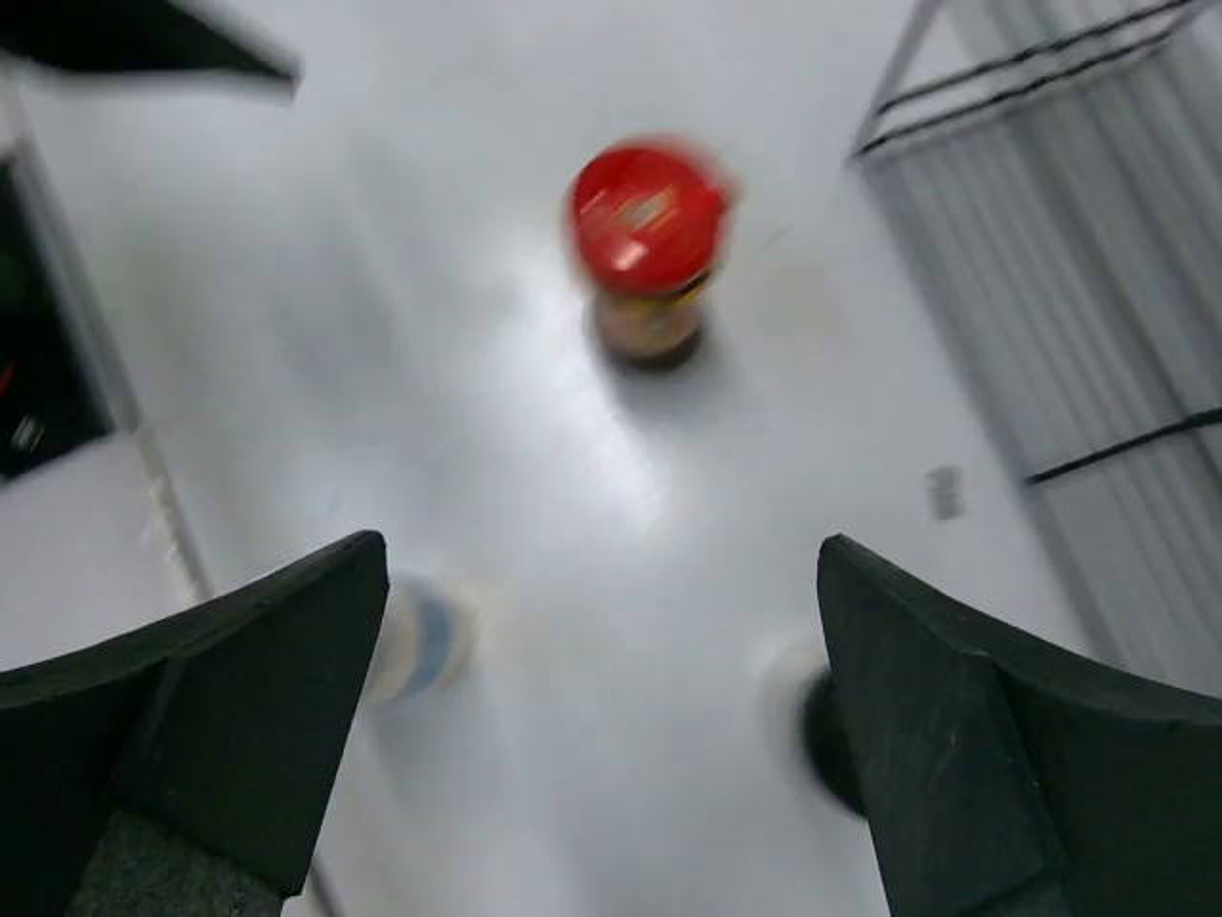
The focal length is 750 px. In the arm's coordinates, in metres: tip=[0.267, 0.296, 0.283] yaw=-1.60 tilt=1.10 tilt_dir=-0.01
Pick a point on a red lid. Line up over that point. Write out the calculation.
Red lid: pixel (652, 195)
Spot straight below the gripper: (634, 601)
Gap right in the picture: about 0.010 m
Gap up in the picture: about 0.157 m
Picture right, in the arm's axes = (cos(yaw), sin(yaw)) = (cos(-1.60), sin(-1.60)) = (-0.029, -1.000)
Picture up, in the arm's axes = (-sin(yaw), cos(yaw)) = (1.000, -0.029)
Move = gap right * picture right + gap up * picture up = 0.010 * (-0.029, -1.000) + 0.157 * (1.000, -0.029) = (0.157, -0.015) m
Goal = tip + move = (0.267, 0.296) + (0.157, -0.015) = (0.424, 0.281) m
Length of the move = sqrt(0.157^2 + (-0.015)^2) = 0.158 m
Already lined up (within 0.02 m)? 0.158 >= 0.02, so no
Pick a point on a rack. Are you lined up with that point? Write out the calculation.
Rack: pixel (1045, 176)
Spot straight below the gripper: (634, 601)
Gap right in the picture: about 0.247 m
Gap up in the picture: about 0.250 m
Picture right, in the arm's axes = (cos(yaw), sin(yaw)) = (cos(-1.60), sin(-1.60)) = (-0.029, -1.000)
Picture up, in the arm's axes = (-sin(yaw), cos(yaw)) = (1.000, -0.029)
Move = gap right * picture right + gap up * picture up = 0.247 * (-0.029, -1.000) + 0.250 * (1.000, -0.029) = (0.243, -0.254) m
Goal = tip + move = (0.267, 0.296) + (0.243, -0.254) = (0.510, 0.042) m
Length of the move = sqrt(0.243^2 + (-0.254)^2) = 0.352 m
Lined up (within 0.02 m)? 0.352 >= 0.02, so no
